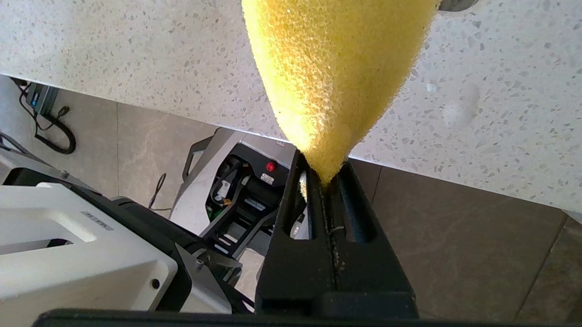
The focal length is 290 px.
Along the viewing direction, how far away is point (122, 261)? The depth is 272 millimeters.
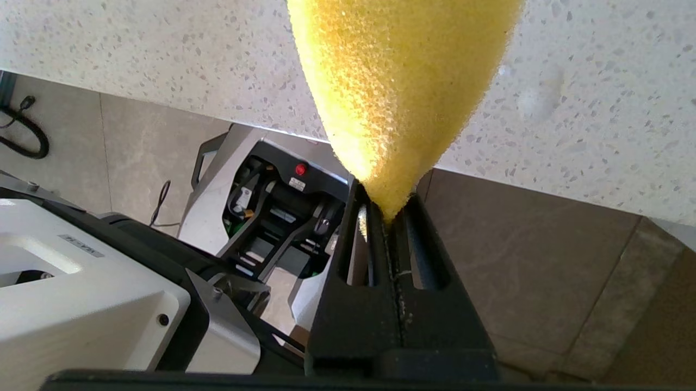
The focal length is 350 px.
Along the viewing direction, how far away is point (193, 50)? The depth is 218 millimeters.
